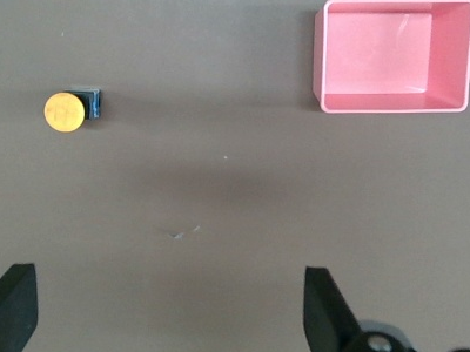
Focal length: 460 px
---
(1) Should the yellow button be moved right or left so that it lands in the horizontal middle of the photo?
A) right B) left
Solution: A
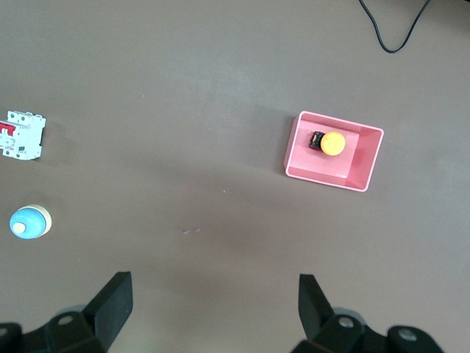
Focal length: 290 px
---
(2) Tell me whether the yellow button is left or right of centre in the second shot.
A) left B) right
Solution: B
